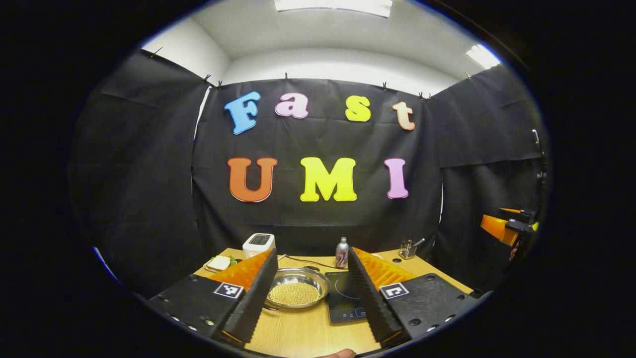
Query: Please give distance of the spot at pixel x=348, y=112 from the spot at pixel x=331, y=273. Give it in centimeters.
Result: around 111.4 centimeters
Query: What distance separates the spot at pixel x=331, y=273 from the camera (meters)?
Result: around 0.603 meters
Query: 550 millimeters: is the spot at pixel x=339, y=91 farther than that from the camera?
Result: yes
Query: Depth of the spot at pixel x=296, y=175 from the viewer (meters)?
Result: around 0.947 meters
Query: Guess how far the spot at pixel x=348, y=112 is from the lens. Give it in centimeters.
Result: around 101.0 centimeters
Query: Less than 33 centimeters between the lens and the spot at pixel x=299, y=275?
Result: no
